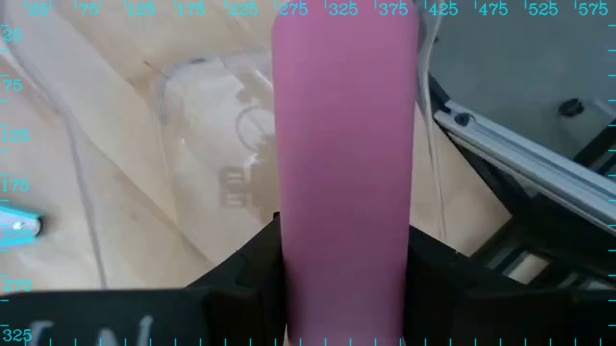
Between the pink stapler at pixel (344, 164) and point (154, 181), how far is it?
20.0 centimetres
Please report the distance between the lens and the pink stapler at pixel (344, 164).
6.7 centimetres
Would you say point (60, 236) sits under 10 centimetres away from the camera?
no
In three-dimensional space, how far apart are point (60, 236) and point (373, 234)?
24.7 centimetres
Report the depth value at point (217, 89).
22.5 centimetres
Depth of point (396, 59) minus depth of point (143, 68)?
-15.7 centimetres
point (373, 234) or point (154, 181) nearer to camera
point (373, 234)
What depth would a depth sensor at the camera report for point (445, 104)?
24.9 centimetres
